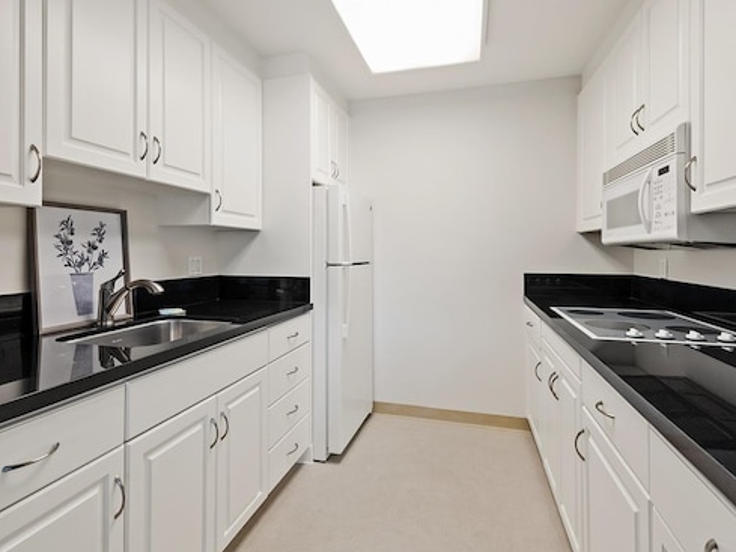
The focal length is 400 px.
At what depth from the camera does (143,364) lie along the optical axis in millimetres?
1162

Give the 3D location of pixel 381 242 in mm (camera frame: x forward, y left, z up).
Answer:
(3123, -105, 268)

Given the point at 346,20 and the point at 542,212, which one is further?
the point at 542,212

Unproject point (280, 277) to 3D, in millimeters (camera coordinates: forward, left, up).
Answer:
(2476, 545, -3)

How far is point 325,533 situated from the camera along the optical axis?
1852mm

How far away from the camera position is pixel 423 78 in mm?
2753

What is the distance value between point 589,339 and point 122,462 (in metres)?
1.51

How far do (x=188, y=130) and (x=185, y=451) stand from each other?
138 centimetres

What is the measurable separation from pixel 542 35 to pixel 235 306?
2.33 metres

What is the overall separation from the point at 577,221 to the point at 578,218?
0.04 meters

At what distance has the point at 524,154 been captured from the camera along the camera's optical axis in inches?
112

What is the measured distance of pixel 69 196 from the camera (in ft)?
5.33

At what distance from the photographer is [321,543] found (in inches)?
70.3

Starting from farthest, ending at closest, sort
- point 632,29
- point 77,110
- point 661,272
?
point 661,272
point 632,29
point 77,110

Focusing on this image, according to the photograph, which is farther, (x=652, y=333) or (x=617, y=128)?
(x=617, y=128)

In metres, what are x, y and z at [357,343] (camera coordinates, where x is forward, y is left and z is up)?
(2.72, 0.07, -0.45)

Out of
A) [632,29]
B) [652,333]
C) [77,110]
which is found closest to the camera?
[77,110]

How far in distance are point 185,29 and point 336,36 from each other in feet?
2.66

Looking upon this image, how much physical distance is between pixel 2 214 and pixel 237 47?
4.78 ft

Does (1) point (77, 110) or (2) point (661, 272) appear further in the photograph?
(2) point (661, 272)

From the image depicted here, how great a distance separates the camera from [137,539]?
46.4 inches

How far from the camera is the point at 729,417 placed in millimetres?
773

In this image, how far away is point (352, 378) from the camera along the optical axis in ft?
8.73
